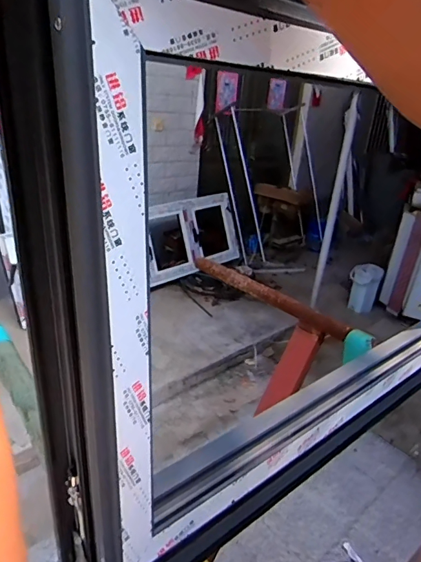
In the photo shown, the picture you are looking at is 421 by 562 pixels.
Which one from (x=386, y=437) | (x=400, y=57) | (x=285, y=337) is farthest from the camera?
(x=285, y=337)

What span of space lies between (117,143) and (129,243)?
64 millimetres

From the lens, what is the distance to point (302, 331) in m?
1.24

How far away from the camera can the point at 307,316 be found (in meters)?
1.21

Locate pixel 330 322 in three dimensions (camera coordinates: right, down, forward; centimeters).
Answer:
(34.2, 11.8, 116.8)

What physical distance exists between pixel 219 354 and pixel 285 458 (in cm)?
220.0

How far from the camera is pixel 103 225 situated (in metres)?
0.26

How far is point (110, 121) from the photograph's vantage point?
24.4 cm

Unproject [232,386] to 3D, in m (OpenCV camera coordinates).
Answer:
(0.140, 0.661, 2.580)

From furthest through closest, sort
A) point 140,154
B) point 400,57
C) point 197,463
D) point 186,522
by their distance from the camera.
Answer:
point 197,463
point 186,522
point 400,57
point 140,154

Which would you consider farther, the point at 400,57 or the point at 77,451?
the point at 77,451

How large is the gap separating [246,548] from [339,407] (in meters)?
1.35

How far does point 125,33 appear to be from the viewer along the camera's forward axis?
235 mm

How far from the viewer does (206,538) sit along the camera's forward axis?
1.754ft

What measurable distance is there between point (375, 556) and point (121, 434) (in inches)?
76.18

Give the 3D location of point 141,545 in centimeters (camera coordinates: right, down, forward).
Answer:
(-6.5, 24.6, 38.4)

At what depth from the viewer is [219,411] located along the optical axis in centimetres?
235.6

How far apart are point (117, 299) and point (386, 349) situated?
0.60 metres

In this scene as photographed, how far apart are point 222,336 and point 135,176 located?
8.669 feet

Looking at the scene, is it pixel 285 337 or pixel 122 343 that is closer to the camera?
pixel 122 343

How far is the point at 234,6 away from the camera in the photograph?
274mm

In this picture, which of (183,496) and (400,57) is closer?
(400,57)

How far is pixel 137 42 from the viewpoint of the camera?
0.24m
